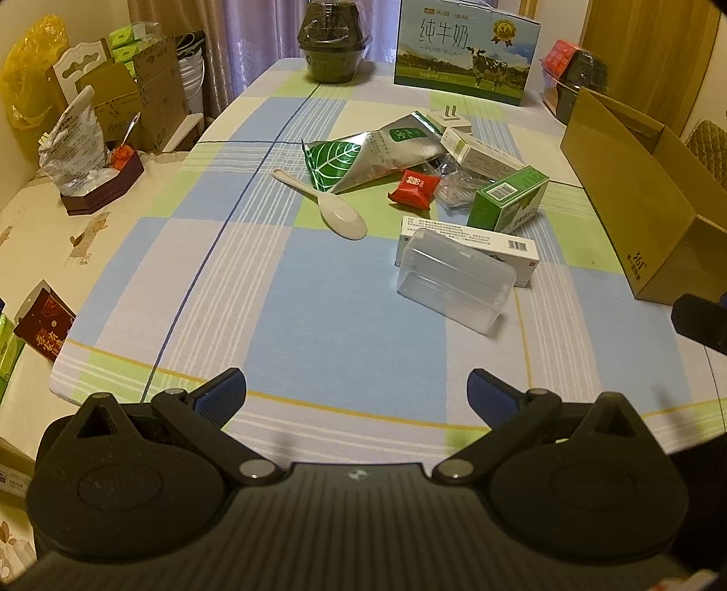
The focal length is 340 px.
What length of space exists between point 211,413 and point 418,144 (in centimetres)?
36.6

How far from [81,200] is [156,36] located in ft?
2.628

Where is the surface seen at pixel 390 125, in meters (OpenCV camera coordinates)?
(0.040, -0.196, 0.372)

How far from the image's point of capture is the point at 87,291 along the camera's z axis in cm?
58.3

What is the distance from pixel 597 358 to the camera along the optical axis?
0.244 meters

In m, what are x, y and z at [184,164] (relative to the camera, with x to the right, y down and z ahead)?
(-0.237, -0.172, 0.401)

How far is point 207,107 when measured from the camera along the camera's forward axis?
1.439 m

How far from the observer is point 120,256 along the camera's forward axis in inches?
11.62

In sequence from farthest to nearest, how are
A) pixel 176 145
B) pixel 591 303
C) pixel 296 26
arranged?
pixel 296 26 → pixel 176 145 → pixel 591 303

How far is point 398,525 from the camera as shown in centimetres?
4.6

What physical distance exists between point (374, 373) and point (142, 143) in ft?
3.837

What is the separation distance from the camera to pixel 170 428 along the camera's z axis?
0.242 ft

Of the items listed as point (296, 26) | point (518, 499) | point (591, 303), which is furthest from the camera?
point (296, 26)

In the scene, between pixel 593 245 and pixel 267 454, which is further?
pixel 593 245

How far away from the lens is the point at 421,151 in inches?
14.76

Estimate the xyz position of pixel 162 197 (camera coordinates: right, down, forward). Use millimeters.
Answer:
(-238, -113, 356)

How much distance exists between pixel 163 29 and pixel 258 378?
1937 millimetres

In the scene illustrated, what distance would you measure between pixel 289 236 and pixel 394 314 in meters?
0.128

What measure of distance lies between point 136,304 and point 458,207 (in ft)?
1.127

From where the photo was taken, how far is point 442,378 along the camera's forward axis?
23.5cm

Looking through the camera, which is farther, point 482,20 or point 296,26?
point 296,26

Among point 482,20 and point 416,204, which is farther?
point 482,20

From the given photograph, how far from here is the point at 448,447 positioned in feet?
0.665
